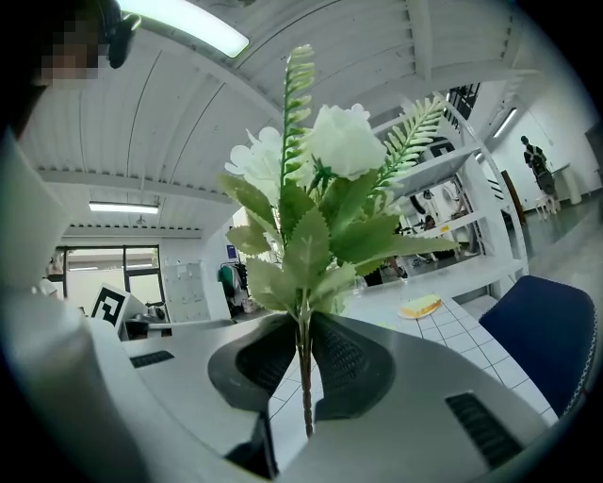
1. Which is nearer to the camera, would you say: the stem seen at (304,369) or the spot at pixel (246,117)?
The stem seen at (304,369).
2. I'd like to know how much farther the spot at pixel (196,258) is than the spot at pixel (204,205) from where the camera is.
Approximately 52 cm.
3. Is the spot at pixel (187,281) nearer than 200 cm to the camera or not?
No.
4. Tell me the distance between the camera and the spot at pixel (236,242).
Approximately 10 cm.
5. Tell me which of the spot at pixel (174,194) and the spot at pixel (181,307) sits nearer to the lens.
The spot at pixel (174,194).
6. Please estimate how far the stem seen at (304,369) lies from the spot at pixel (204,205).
Approximately 347 cm.
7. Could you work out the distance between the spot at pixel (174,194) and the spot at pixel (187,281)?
Approximately 196 cm.
